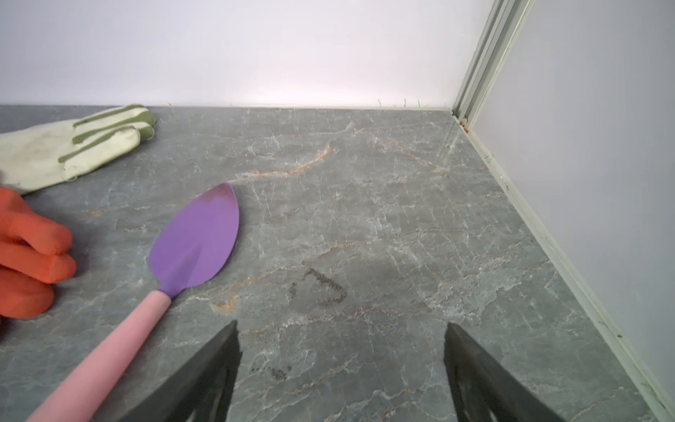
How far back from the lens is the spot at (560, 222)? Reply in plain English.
I'd estimate 0.259m.

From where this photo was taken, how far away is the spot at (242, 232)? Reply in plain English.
Depth: 0.238m.

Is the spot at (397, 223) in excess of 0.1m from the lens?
yes

